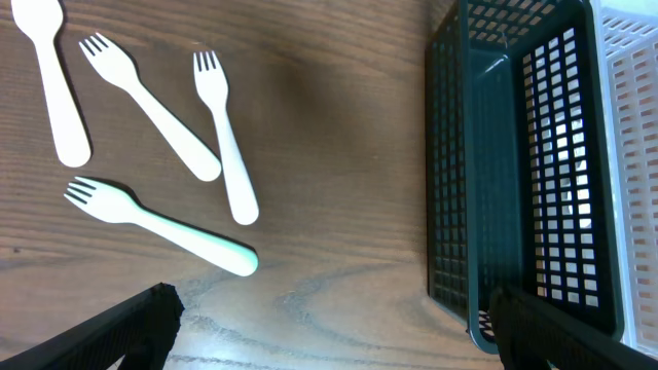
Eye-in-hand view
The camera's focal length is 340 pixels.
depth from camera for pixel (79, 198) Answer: ~255 mm
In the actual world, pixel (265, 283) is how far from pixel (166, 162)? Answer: ~129 mm
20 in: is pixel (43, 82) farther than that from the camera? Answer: No
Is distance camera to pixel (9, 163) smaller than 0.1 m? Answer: No
